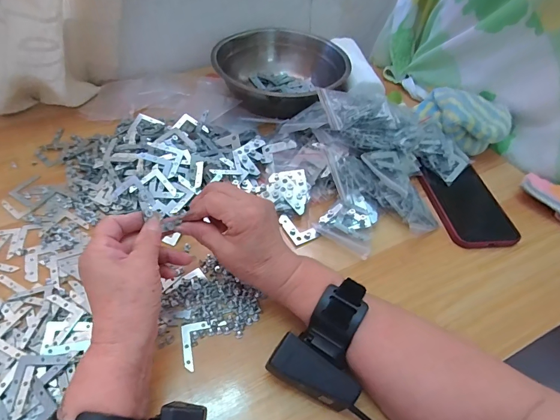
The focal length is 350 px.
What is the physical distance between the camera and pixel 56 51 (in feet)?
1.39

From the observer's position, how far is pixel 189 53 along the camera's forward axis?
64.4cm

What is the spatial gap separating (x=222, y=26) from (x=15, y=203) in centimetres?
47.5

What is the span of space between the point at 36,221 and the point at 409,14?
0.63 metres

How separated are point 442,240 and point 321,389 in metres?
0.24

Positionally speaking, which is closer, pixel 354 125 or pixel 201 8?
pixel 354 125

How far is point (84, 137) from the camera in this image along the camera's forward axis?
19.17 inches

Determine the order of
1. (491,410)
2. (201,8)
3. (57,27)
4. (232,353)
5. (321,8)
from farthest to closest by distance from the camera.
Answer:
(321,8), (201,8), (57,27), (232,353), (491,410)

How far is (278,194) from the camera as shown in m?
0.43

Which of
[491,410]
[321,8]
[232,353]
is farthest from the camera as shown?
[321,8]

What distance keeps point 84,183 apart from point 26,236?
89 millimetres

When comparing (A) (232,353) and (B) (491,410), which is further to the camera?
(A) (232,353)

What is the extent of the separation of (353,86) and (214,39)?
0.948ft

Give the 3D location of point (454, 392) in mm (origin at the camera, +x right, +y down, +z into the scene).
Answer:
(122, 129, 261)

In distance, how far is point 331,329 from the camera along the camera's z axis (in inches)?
11.20

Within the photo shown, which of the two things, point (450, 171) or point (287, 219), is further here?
point (450, 171)

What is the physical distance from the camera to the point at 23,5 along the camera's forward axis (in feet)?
1.27

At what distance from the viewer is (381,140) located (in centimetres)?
45.8

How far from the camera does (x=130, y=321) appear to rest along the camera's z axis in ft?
0.77

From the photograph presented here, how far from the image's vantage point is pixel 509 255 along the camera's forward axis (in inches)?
16.99

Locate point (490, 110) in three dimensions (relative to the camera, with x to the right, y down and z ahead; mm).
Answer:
(300, -144, 535)

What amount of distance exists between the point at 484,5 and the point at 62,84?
593 mm

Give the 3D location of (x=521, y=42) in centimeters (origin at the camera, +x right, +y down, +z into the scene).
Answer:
(31.2, -21.8, 49.0)
